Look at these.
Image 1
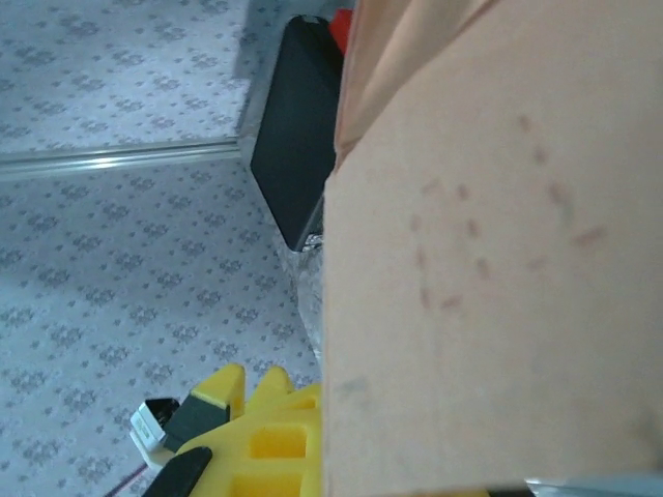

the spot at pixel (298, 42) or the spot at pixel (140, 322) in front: The spot at pixel (298, 42).
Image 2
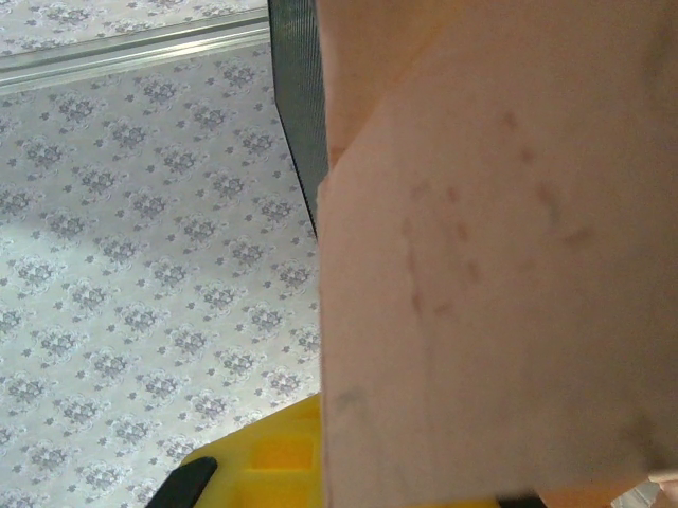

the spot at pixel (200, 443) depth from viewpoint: 27 inches.
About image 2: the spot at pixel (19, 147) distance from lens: 25 inches.
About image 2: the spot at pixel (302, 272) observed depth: 28 inches.
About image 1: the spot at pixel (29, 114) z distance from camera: 28 inches.
